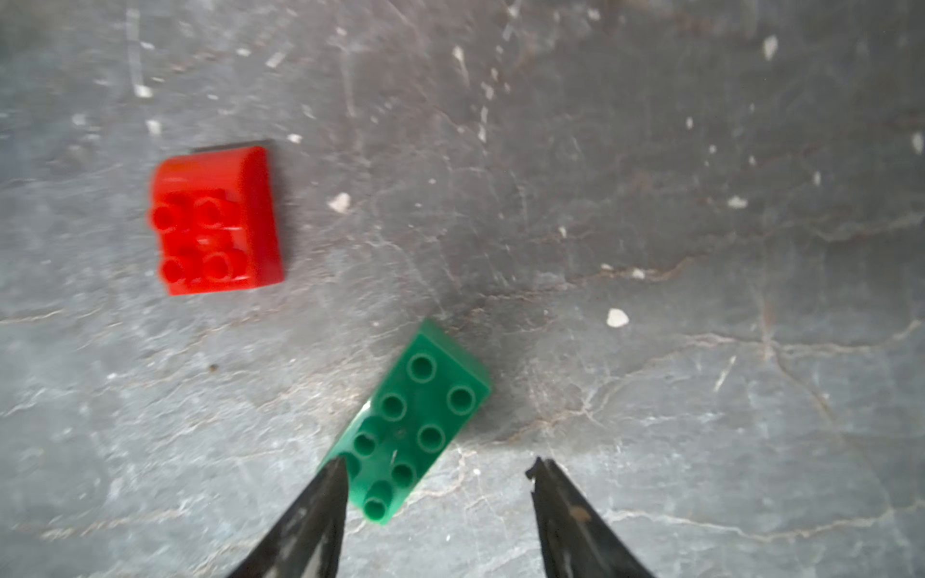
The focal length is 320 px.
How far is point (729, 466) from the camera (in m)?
0.126
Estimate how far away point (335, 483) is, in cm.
8.0
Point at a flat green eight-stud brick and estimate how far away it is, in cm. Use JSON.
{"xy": [410, 425], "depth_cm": 10.6}
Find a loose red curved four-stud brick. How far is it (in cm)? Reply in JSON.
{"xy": [215, 220], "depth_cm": 10.6}
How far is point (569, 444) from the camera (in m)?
0.129
